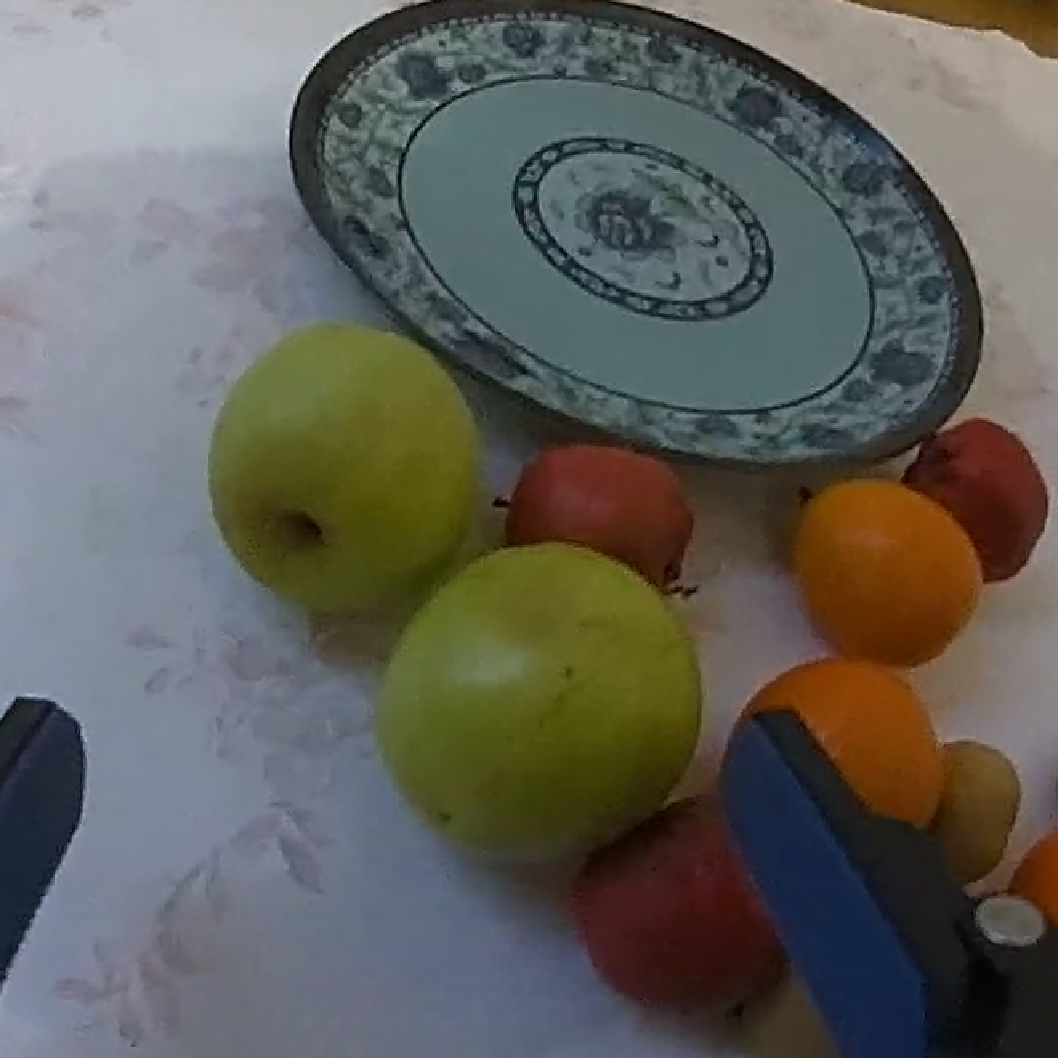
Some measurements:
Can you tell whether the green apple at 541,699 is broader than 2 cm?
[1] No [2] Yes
2

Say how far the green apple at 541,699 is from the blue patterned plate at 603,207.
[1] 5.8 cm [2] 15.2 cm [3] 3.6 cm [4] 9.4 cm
2

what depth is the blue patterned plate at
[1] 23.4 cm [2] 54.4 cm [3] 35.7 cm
1

